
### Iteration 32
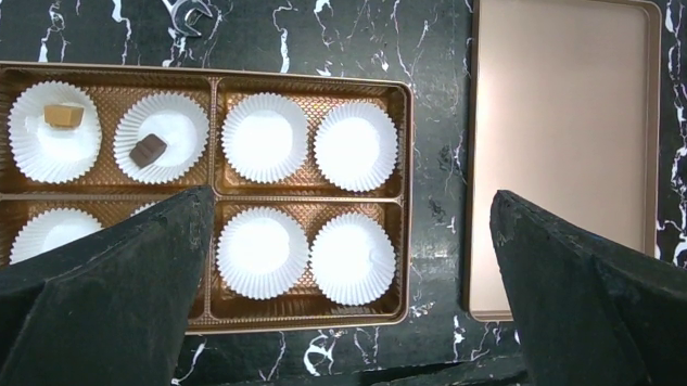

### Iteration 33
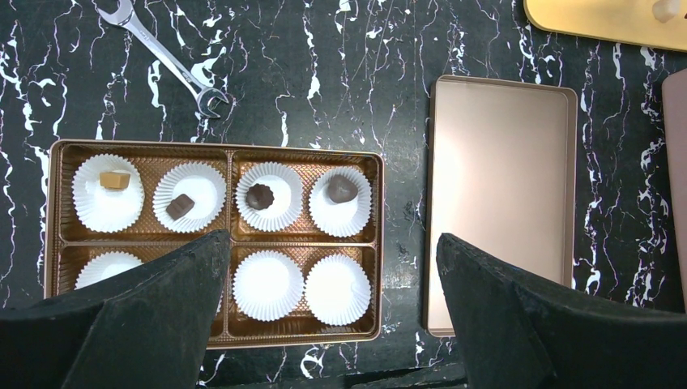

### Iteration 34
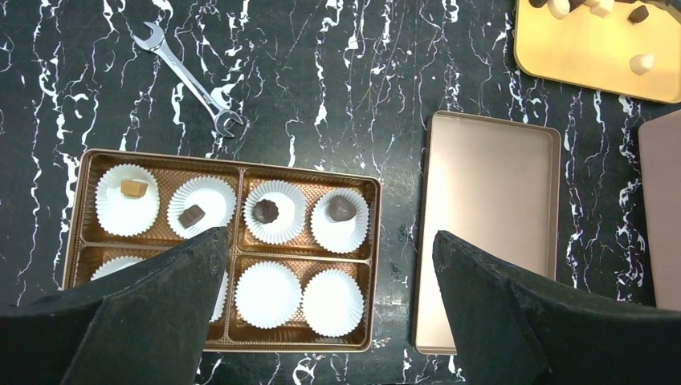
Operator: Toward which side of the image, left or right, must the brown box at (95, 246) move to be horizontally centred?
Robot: right
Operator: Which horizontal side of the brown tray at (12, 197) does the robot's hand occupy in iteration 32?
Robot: right
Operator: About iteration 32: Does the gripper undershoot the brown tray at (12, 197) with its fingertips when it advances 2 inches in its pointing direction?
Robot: yes
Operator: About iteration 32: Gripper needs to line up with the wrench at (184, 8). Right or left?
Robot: left
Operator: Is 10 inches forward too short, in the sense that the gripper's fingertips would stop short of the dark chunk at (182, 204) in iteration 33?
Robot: no
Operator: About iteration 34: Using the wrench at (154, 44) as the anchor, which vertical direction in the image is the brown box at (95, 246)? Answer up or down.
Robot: down
